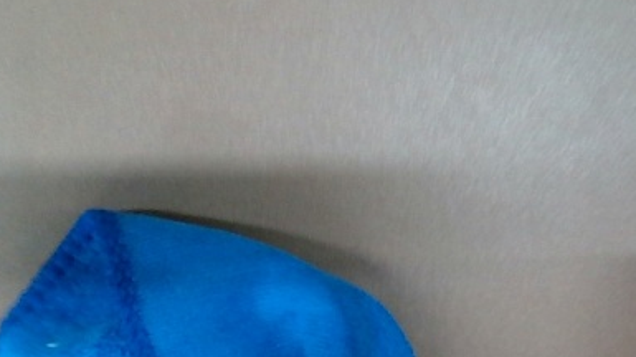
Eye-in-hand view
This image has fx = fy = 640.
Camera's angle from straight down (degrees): 4
